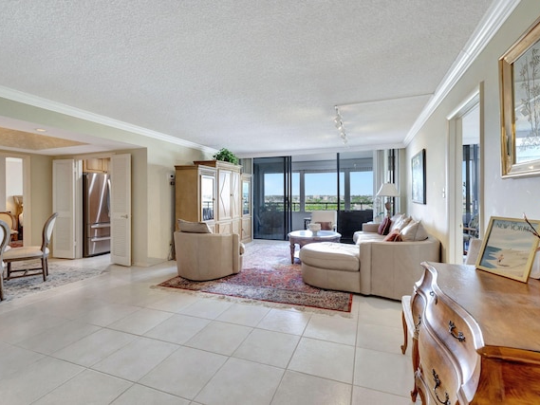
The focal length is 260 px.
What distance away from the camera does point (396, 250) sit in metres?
3.09

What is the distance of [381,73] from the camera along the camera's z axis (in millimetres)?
2539

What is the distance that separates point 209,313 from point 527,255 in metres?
2.66

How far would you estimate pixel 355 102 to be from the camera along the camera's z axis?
10.9ft

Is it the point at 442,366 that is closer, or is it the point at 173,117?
the point at 442,366

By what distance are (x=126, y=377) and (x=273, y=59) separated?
2713 millimetres

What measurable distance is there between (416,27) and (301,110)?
6.21 feet

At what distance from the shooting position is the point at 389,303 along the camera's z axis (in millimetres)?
3056

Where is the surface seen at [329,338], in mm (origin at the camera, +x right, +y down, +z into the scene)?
(531, 1204, 2314)

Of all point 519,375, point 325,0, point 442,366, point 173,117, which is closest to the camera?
point 519,375

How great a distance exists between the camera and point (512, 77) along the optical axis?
1.50 m

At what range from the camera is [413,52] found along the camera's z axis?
85.2 inches

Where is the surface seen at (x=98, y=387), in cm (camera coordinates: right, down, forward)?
(-114, 123, 176)

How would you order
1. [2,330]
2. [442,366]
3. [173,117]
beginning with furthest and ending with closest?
[173,117], [2,330], [442,366]

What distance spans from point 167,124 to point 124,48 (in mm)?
2301

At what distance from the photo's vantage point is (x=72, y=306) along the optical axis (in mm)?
3091

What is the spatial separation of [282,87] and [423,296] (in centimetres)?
242

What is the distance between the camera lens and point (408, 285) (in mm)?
3049

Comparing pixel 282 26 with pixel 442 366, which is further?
pixel 282 26

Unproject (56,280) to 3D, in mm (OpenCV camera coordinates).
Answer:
(-3268, 1193, 4099)

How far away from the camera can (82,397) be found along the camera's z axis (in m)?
1.67

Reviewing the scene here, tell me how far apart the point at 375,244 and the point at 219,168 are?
3.74m

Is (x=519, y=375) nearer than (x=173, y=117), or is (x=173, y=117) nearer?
(x=519, y=375)
